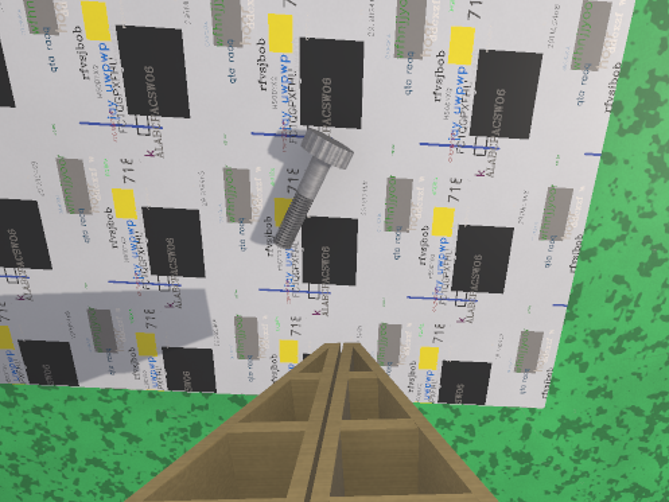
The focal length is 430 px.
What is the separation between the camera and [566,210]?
0.423 ft

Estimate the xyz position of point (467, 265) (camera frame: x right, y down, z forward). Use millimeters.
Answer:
(45, 5, 138)

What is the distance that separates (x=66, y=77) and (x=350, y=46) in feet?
0.27

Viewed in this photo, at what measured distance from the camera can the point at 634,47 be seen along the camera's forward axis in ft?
0.44

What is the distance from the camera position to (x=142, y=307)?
157mm

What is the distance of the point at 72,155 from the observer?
0.14 m

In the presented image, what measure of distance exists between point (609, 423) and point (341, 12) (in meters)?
0.19

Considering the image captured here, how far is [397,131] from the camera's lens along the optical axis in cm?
12.9

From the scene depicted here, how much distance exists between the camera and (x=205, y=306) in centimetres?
15.4

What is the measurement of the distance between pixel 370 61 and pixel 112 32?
7.1cm

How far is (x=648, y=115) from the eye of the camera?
0.452 feet

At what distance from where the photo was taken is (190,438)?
0.20 m

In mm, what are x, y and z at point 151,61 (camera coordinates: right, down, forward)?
(-50, -53, 132)

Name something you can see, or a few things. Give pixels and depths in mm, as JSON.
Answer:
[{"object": "book", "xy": [189, 116], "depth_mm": 135}, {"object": "bolt", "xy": [311, 182], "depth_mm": 126}]
